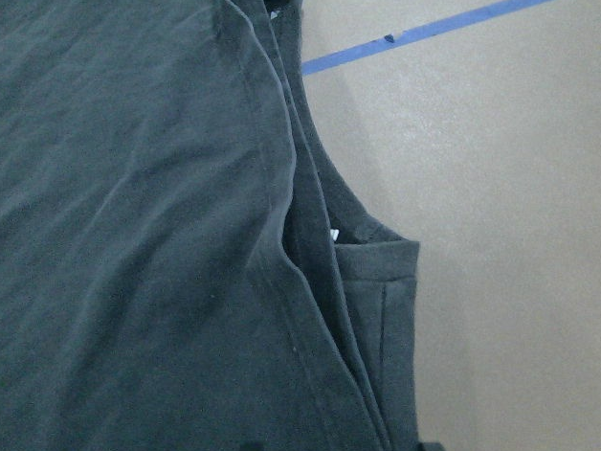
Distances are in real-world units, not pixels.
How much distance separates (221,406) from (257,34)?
20.0 centimetres

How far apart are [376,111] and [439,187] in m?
0.054

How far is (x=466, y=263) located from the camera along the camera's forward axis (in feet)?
0.598

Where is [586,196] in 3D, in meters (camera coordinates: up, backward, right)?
(0.012, -0.185, 0.120)

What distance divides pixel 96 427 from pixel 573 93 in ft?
0.842

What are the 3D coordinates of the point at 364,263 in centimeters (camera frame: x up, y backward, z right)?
(-1.6, -18.0, 2.6)

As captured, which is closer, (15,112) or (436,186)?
(436,186)

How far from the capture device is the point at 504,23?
0.236m

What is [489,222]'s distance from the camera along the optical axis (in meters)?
0.188

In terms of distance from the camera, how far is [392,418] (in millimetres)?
157

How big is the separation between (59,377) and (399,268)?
0.149 m

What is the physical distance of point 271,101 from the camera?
216 millimetres

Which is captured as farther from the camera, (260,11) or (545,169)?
(260,11)

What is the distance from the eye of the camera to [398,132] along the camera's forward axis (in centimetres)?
21.7

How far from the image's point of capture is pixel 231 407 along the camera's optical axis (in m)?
0.170

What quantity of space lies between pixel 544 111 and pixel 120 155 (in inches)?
8.42

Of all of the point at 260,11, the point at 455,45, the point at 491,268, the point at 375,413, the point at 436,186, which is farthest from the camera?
the point at 260,11

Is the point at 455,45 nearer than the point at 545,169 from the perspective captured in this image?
No

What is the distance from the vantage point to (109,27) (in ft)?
0.958

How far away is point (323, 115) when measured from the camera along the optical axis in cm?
23.1

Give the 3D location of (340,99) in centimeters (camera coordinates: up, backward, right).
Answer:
(6.7, -23.4, 2.1)

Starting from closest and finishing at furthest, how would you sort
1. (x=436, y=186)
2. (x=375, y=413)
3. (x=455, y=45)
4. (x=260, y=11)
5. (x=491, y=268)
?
1. (x=375, y=413)
2. (x=491, y=268)
3. (x=436, y=186)
4. (x=455, y=45)
5. (x=260, y=11)

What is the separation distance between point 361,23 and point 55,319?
223 mm
